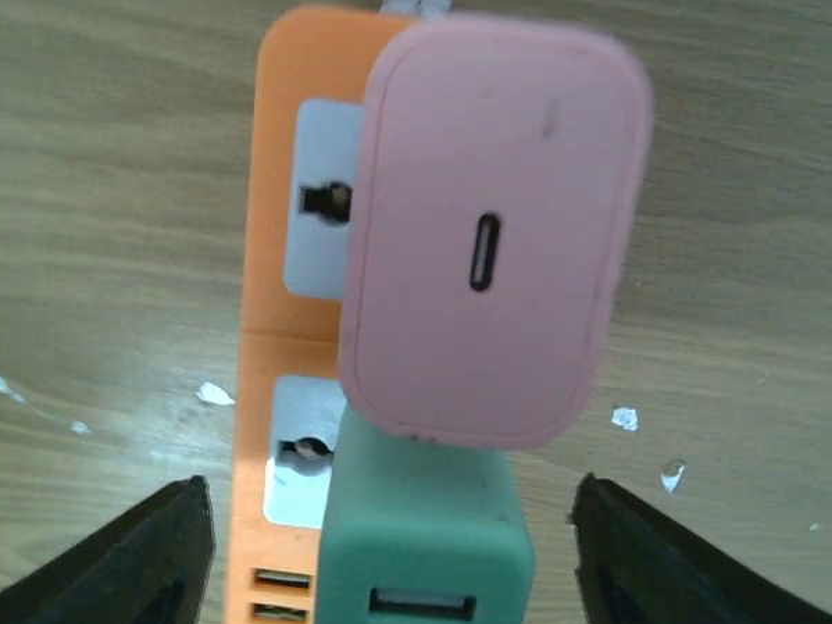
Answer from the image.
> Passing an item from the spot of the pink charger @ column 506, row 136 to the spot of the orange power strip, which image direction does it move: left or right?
left
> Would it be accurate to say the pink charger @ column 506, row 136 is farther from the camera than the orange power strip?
no
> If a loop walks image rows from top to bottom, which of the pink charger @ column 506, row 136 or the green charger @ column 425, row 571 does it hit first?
the pink charger
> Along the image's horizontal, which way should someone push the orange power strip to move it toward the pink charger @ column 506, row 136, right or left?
right
